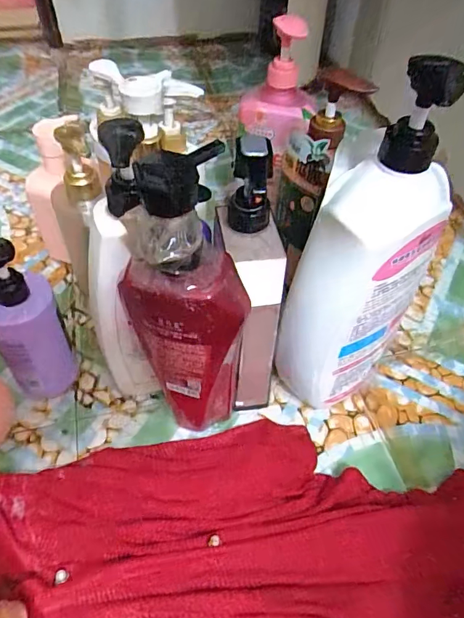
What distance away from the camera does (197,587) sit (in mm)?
362

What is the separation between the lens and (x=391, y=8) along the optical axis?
33.84 inches

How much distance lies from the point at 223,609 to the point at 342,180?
34.1 centimetres

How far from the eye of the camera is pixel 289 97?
49.6cm

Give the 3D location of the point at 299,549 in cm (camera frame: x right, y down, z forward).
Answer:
(5.5, 19.8, 37.4)

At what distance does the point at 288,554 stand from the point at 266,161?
1.022 ft

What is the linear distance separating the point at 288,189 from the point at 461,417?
0.299 m

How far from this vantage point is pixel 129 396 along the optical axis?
0.464 metres

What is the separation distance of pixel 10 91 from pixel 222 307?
98.1 cm

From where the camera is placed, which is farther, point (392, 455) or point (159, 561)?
point (392, 455)

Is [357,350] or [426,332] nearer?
[357,350]

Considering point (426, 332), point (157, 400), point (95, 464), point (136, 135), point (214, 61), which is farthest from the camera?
point (214, 61)

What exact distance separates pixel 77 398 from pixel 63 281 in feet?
0.585

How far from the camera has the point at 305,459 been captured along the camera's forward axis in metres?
0.429

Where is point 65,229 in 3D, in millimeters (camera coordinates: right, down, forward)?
(-175, -84, 473)

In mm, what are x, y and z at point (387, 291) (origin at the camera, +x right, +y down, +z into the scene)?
(118, -14, 341)

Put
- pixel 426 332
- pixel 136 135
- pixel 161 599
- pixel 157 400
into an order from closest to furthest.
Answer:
pixel 136 135, pixel 161 599, pixel 157 400, pixel 426 332

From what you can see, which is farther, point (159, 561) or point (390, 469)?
point (390, 469)

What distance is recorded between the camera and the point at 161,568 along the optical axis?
0.368 m

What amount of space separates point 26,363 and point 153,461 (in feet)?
0.483

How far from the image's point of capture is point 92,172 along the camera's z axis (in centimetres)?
46.1

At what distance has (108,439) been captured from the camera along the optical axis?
1.438ft

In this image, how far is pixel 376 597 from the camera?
354 mm
